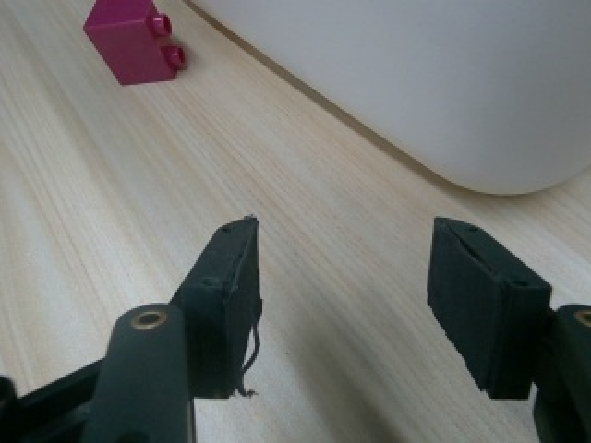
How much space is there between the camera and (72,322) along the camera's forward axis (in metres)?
0.140

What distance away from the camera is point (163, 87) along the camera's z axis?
0.196 metres

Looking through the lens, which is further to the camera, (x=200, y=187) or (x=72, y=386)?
(x=200, y=187)

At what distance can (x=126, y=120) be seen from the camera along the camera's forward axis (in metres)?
0.188

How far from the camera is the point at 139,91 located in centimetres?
19.7

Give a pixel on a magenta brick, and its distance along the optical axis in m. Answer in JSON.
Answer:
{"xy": [135, 35], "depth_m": 0.177}

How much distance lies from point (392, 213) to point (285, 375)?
0.065 m

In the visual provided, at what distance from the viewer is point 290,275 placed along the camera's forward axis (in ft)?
0.444

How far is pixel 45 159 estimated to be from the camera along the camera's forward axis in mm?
184

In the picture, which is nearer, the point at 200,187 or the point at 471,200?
the point at 471,200

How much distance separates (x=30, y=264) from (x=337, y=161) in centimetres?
12.4

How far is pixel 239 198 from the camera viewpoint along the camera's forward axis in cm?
15.5

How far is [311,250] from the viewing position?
13.9 centimetres

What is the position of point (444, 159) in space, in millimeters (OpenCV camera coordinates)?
(47, -20, 125)

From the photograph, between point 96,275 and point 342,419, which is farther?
point 96,275

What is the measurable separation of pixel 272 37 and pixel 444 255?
12.0 centimetres

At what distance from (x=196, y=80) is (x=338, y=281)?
124 mm

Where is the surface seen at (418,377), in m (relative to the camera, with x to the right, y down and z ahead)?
(0.035, 0.044, 0.113)
